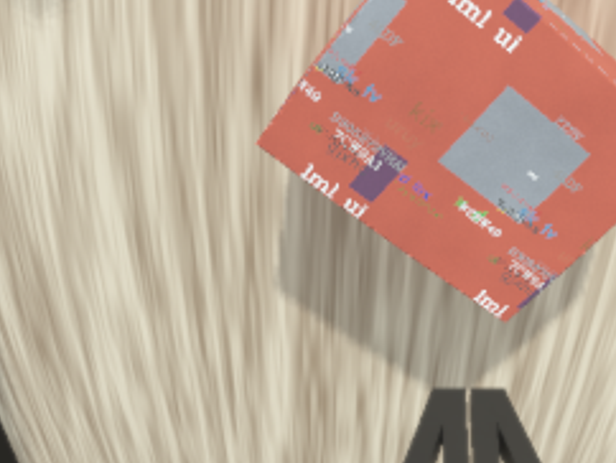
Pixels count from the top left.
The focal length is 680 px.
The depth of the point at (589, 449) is 13.4 inches.
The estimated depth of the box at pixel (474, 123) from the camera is 7.4 inches.
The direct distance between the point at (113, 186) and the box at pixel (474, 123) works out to 7.3 inches.
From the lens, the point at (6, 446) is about 55.5 inches away.
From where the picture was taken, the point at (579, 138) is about 7.2 inches away.
